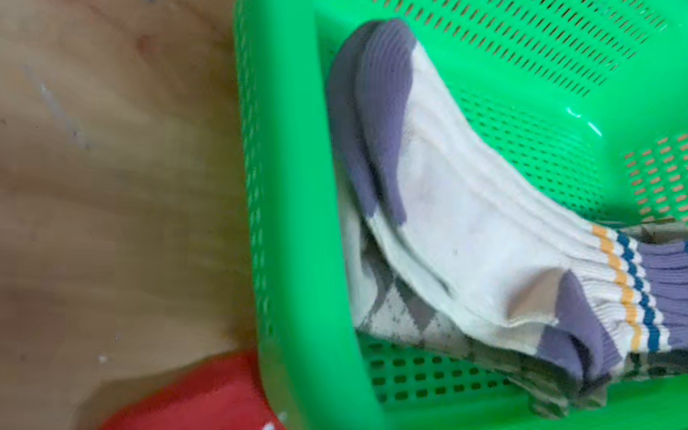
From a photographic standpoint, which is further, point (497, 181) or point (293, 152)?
point (497, 181)

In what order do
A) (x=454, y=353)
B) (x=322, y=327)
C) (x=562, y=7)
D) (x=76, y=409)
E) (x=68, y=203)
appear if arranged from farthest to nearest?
(x=562, y=7) > (x=454, y=353) > (x=68, y=203) > (x=76, y=409) > (x=322, y=327)

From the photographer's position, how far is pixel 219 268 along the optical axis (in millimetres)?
194

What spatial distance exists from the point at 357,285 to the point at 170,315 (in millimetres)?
65

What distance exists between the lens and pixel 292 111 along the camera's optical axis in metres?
0.133

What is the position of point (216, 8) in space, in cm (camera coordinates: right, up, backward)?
(-5.6, 8.4, -24.1)

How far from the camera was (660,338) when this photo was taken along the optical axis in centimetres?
26.6

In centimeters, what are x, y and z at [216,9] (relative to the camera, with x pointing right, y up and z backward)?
(-5.5, 8.4, -24.1)

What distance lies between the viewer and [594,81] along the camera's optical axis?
0.352 metres

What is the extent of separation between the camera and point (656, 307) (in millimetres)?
273

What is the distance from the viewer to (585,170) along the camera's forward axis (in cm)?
36.4

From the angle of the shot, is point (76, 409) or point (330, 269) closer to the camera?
point (330, 269)

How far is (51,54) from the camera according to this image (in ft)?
0.626

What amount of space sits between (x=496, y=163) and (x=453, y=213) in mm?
42

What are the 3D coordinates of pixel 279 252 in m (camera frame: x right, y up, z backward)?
(-0.014, -0.008, -0.120)

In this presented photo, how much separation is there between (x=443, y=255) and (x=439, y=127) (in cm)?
4.7

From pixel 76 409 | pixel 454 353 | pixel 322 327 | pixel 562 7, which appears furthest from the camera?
pixel 562 7

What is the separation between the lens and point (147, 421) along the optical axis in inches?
6.26

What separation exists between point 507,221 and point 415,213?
0.187 ft

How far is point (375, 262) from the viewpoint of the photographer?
181 mm

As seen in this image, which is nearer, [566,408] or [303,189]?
[303,189]

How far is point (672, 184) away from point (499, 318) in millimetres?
215

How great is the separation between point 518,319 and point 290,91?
130 millimetres
